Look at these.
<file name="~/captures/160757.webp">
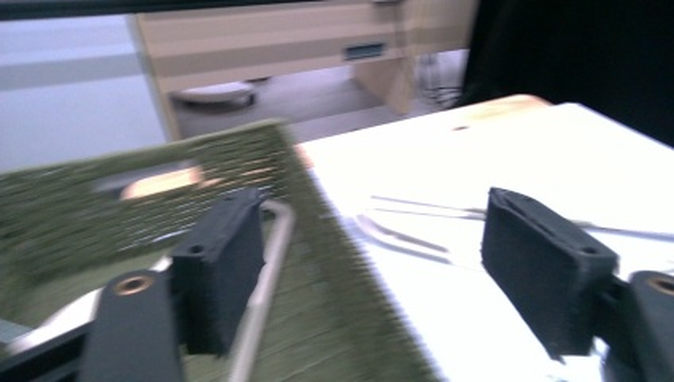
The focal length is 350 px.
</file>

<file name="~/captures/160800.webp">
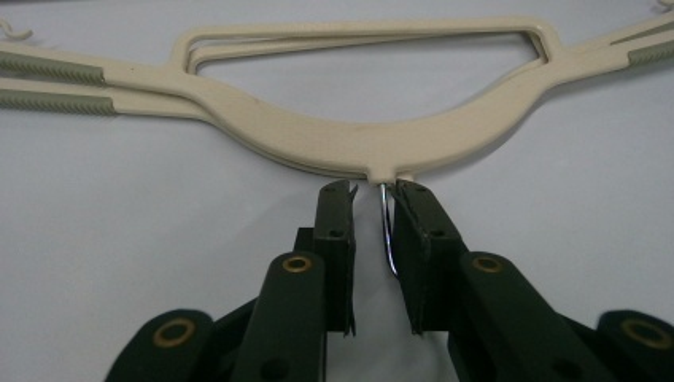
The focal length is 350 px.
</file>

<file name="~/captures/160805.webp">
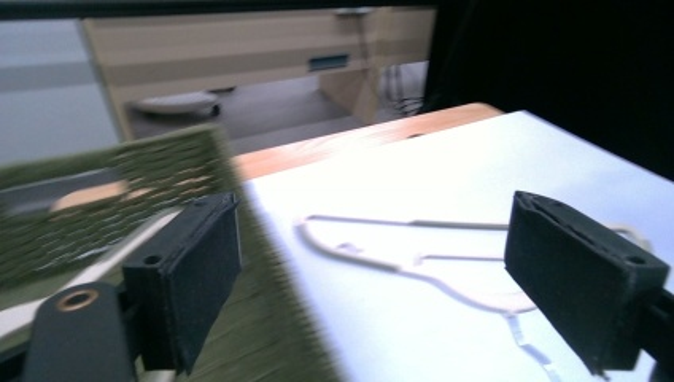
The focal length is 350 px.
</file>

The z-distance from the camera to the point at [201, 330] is 3 inches.
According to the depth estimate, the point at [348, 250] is 15 inches from the camera.
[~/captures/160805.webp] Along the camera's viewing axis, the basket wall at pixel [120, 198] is 12 inches out.
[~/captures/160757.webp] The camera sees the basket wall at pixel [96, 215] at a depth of 12 inches.
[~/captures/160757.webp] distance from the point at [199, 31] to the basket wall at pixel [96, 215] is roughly 45 inches
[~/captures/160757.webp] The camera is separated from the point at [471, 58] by 58 inches.
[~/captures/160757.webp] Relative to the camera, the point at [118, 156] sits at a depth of 12 inches.
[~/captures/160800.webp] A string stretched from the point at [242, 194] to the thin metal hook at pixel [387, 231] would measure 2 inches.
